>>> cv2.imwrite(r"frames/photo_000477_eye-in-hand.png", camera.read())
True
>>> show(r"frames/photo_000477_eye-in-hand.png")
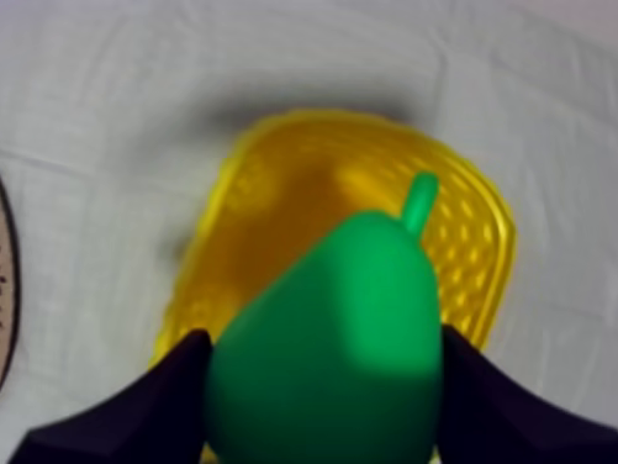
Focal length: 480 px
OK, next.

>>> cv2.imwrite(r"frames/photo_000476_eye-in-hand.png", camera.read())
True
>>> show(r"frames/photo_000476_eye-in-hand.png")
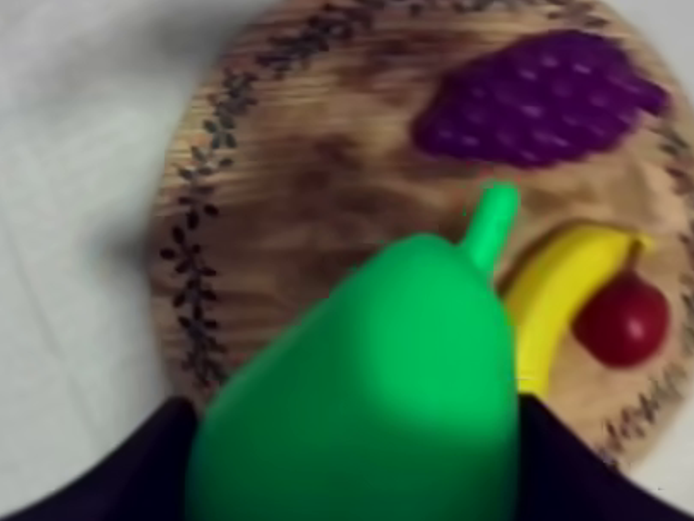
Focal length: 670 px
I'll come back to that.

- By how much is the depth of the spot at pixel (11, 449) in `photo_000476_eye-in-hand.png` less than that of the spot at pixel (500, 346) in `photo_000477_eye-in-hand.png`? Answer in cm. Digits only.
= 6.9
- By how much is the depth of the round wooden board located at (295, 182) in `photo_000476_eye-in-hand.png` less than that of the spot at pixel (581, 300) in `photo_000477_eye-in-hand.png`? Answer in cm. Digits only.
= 7.7
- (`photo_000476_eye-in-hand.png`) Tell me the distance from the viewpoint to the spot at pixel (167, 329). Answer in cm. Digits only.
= 30.4
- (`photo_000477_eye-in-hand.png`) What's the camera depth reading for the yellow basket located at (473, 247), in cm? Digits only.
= 30.2
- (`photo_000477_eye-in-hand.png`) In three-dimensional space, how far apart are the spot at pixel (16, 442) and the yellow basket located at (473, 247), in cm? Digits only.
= 39.2
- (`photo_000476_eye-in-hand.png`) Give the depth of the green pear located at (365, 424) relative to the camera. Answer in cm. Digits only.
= 10.0
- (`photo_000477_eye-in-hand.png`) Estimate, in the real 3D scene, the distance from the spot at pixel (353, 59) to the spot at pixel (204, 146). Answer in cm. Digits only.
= 13.3
